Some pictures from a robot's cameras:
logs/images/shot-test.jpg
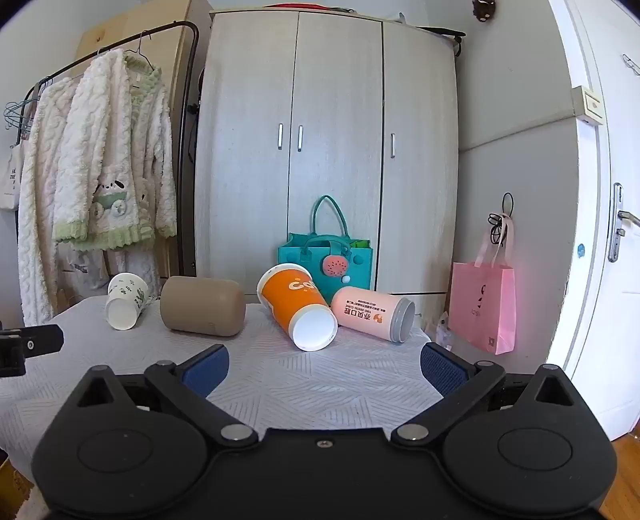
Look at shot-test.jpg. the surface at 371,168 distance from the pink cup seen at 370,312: 0.832 metres
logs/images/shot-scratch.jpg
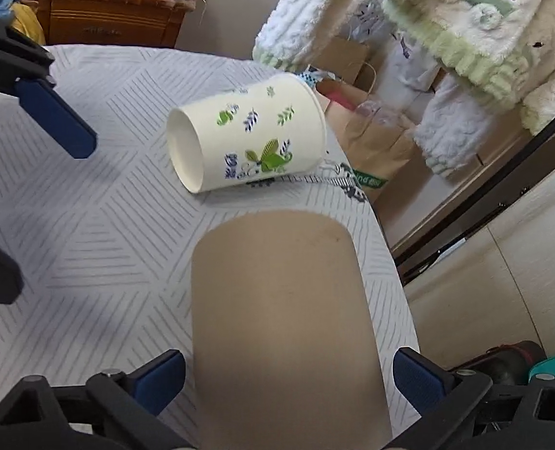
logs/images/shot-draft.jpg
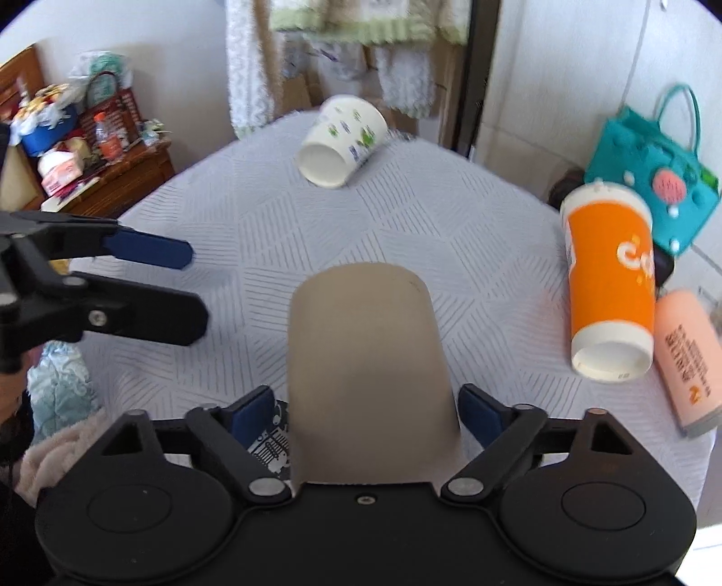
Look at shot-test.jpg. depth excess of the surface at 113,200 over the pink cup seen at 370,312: 0.278 metres
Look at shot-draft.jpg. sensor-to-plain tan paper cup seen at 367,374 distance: 0.109 metres
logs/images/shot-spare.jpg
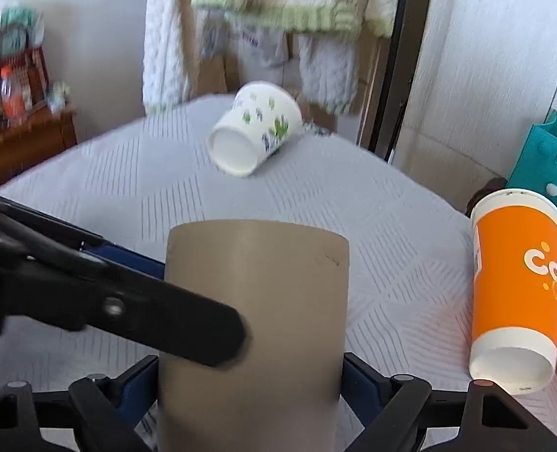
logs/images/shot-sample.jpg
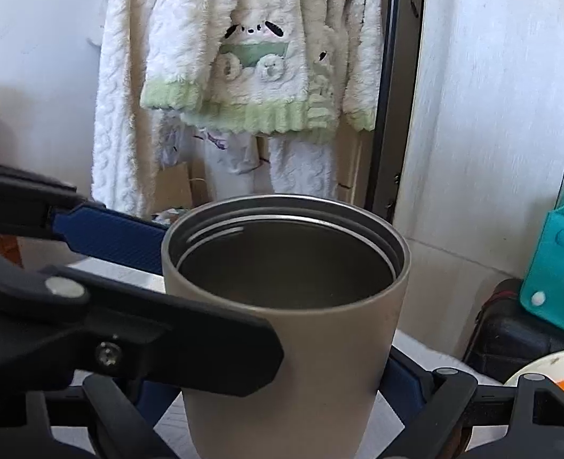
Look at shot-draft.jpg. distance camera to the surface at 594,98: 0.543 metres
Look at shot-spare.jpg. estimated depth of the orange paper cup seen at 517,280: 0.193 metres
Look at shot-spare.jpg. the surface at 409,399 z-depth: 0.078 metres
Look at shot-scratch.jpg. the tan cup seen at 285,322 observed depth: 0.105 metres
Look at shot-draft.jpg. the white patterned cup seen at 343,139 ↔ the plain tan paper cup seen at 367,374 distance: 0.236 metres
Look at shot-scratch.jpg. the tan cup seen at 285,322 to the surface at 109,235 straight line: 0.124 metres
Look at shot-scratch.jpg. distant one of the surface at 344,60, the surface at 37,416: the surface at 344,60
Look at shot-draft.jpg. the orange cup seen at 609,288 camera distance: 0.172 metres
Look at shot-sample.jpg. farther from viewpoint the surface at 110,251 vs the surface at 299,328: the surface at 110,251
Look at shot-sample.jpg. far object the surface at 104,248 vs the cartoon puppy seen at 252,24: the cartoon puppy seen at 252,24
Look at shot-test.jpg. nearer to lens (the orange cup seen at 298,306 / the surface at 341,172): the orange cup seen at 298,306
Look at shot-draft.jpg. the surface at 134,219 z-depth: 0.283 metres
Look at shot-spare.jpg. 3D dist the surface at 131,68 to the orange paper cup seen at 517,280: 1.516 metres
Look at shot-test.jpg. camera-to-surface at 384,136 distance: 1.046 metres
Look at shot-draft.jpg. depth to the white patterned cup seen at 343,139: 0.267 metres
